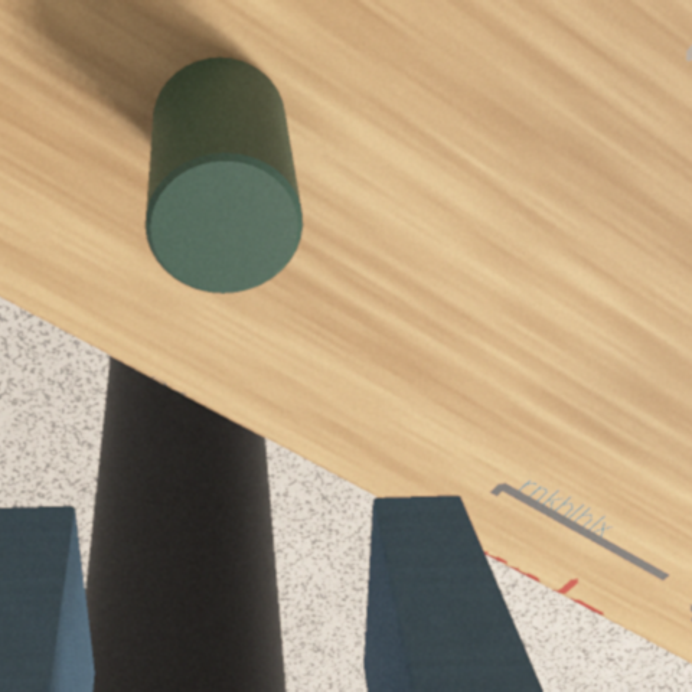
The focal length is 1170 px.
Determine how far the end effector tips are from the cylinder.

10 centimeters

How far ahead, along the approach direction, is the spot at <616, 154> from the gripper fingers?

15 centimeters

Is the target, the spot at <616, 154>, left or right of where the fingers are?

right

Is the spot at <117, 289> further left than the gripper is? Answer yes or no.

yes

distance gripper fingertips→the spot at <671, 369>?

20 centimeters

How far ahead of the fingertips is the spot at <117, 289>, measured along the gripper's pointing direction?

15 centimeters

